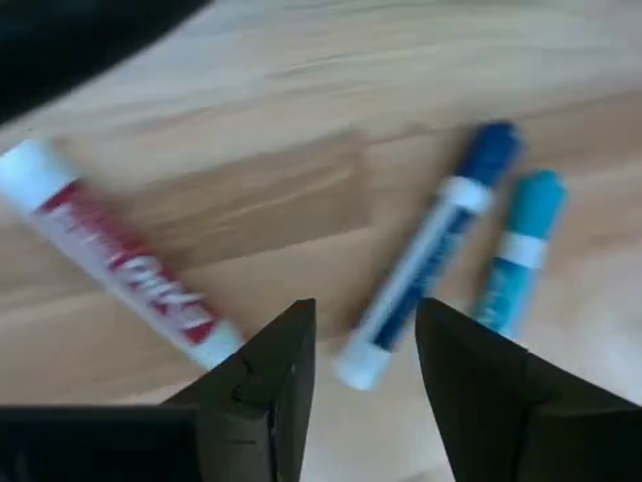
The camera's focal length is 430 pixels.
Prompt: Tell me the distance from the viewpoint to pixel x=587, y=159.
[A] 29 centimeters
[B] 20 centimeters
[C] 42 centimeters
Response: [B]

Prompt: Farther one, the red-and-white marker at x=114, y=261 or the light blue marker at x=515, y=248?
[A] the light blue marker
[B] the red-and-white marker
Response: [A]

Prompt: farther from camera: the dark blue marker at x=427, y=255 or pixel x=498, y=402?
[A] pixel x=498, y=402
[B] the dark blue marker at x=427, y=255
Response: [B]

